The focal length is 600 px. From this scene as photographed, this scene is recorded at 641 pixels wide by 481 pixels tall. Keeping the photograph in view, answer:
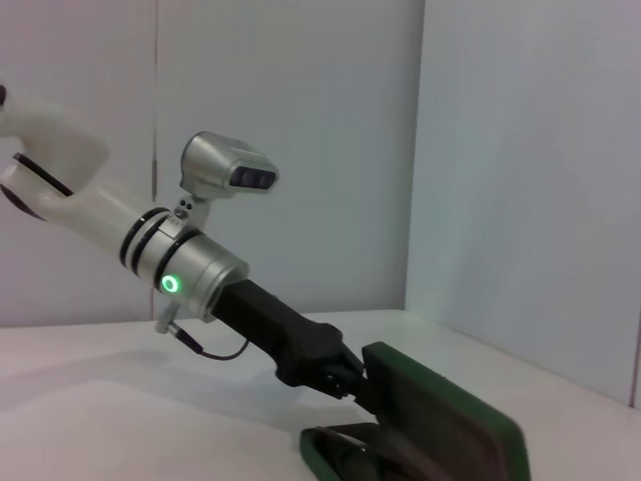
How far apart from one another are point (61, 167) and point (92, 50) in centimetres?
25.5

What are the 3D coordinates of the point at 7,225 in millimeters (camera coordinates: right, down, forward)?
(-366, -19, 701)

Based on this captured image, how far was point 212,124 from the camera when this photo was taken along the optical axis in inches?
30.83

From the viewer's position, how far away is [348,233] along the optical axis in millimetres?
900

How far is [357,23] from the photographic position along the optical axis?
33.43 inches

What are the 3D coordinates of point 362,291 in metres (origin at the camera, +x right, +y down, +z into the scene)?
(0.053, 0.075, 0.926)

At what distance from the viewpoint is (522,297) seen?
72.4cm

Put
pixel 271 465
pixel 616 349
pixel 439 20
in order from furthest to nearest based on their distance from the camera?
pixel 439 20
pixel 616 349
pixel 271 465

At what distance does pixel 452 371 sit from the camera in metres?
0.67

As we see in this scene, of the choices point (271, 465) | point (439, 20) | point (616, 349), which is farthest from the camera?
point (439, 20)

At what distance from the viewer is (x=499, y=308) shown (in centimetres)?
75.9

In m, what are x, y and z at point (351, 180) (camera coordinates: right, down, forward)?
(0.035, -0.090, 0.886)

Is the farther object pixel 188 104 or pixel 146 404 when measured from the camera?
pixel 188 104

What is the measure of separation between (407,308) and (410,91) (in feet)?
1.07

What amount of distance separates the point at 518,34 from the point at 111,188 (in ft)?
1.66

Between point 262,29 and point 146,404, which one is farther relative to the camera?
point 262,29

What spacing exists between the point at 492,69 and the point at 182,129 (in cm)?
39.6

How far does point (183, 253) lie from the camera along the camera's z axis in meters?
0.49

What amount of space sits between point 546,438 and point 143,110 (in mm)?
566

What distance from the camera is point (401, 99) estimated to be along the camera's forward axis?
902 mm

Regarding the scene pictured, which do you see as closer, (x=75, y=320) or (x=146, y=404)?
(x=146, y=404)

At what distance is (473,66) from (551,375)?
0.40 m

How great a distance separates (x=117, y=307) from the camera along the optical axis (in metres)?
0.77
